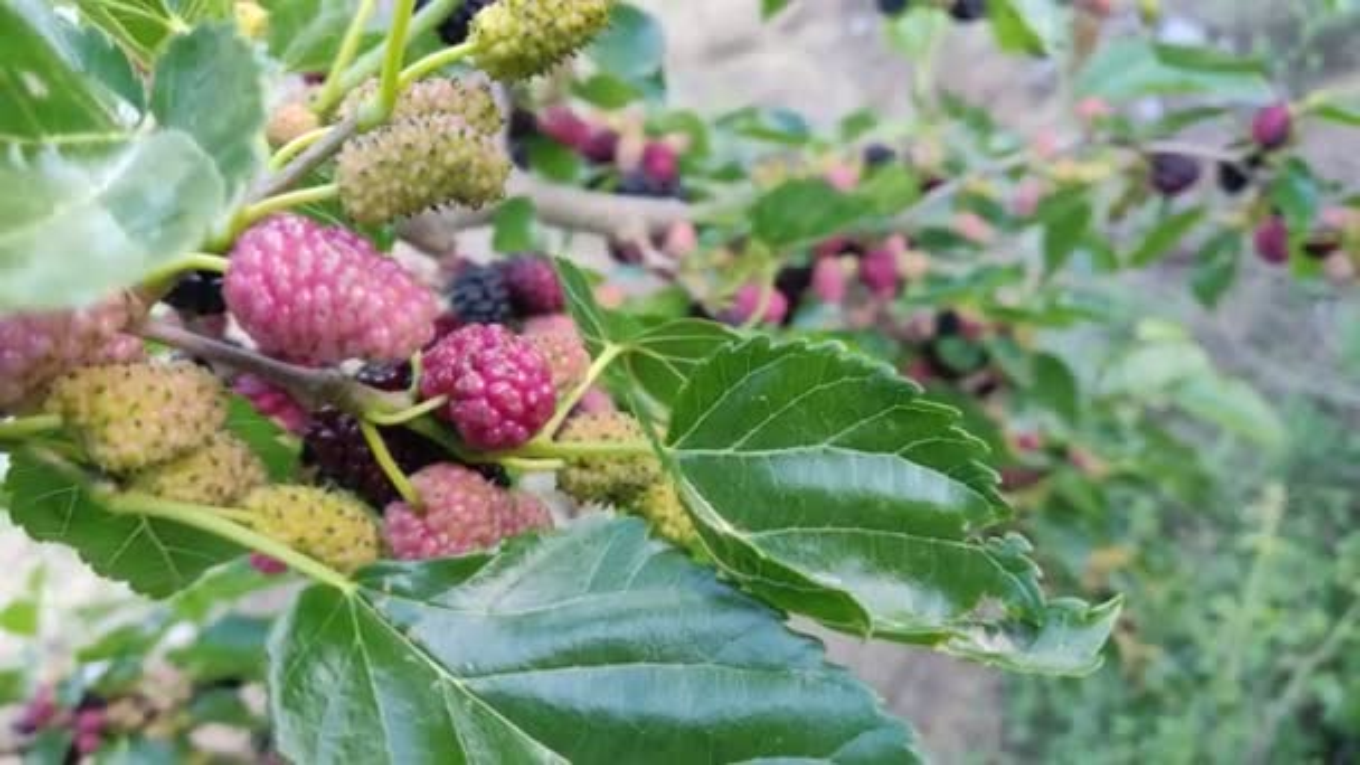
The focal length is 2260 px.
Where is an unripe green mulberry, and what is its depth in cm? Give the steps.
Position in the image: (139, 412)
Endpoints: (48, 410), (224, 410)
Size in the image = 224 − 48 = 176 px
Physical size ≈ 1.9 cm
Depth = focal length × physical size / size in the image = 2260 × 1.9 / 176 = 24.4 cm
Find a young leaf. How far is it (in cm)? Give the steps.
Position in the image: (864, 508)
Endpoints: (685, 388), (1097, 665)
Size in the image = √((1097 − 685)² + (665 − 388)²) = 496 px
Physical size ≈ 5.6 cm
Depth = focal length × physical size / size in the image = 2260 × 5.6 / 496 = 25.5 cm
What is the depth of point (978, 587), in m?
0.254
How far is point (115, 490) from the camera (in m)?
0.246
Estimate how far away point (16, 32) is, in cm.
20.8
